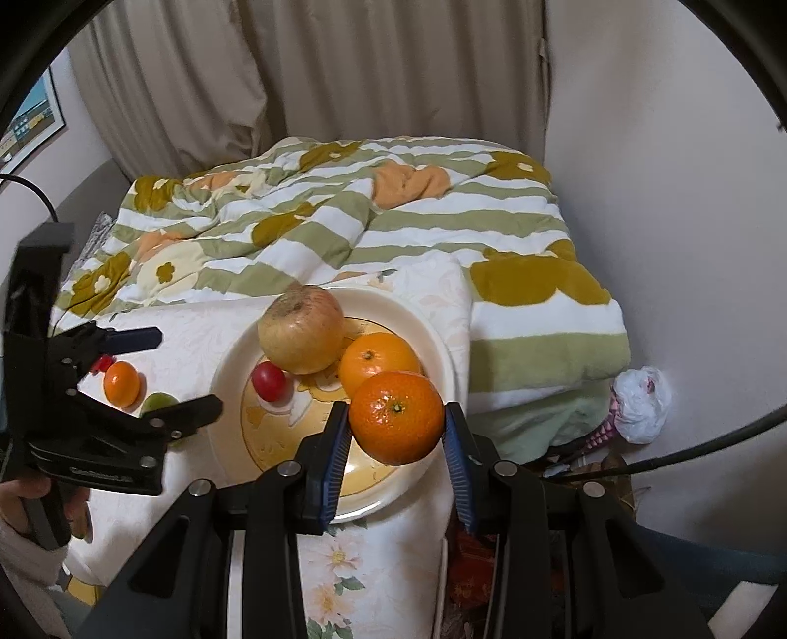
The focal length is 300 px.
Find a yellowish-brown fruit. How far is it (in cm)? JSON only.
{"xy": [301, 329], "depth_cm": 20.7}
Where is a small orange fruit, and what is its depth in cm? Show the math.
Position in the image: (397, 407)
Edges: (348, 418), (443, 418)
Span in the image = 443 − 348 = 95 px
True span ≈ 3.5 cm
Distance = focal length × true span ÷ span in the image = 300 × 3.5 ÷ 95 = 11.1 cm
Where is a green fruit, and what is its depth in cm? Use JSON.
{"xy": [157, 400], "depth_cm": 21.2}
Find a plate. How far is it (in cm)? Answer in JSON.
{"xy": [255, 433], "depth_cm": 22.6}
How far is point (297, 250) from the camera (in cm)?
55.6
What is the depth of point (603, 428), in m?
0.532
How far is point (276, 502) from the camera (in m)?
0.063
